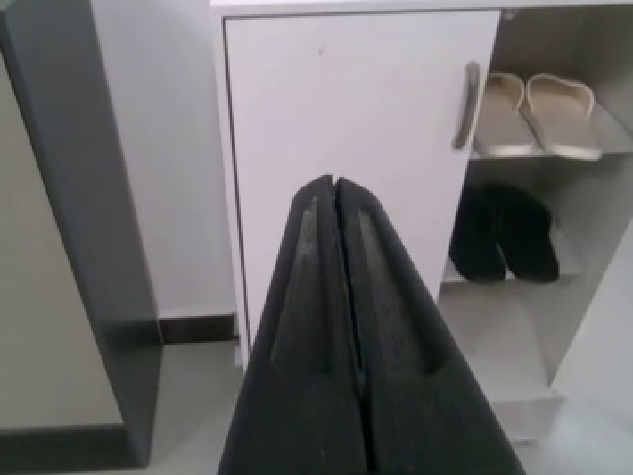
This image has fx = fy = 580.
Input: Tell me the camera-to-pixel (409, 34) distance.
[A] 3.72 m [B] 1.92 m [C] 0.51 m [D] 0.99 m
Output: [C]
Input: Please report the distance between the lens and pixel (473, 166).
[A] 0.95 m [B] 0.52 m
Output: [A]
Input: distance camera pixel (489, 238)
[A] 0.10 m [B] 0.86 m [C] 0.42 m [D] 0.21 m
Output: [B]
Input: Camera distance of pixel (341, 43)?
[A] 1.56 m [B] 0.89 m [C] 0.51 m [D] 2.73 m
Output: [C]
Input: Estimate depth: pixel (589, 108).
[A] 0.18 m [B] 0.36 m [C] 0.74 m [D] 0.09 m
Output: [C]
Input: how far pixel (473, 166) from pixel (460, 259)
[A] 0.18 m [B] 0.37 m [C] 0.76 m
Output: [A]
